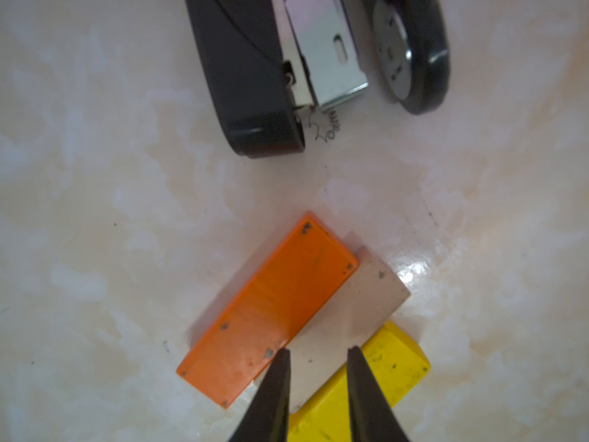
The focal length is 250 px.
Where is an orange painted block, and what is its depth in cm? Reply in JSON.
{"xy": [306, 269], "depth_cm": 10.1}
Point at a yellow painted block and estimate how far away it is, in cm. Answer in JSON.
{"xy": [399, 364], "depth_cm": 10.8}
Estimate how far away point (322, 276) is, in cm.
10.1
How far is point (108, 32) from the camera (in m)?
0.097
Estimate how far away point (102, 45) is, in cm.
9.8
